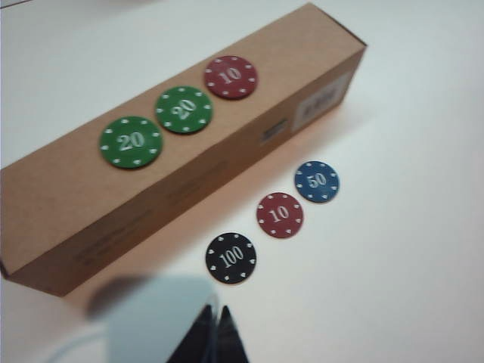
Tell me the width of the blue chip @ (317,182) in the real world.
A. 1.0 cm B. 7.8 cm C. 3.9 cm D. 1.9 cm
C
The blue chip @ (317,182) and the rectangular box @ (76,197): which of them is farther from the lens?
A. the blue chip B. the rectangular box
A
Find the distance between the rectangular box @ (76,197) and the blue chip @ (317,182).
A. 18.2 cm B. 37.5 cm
A
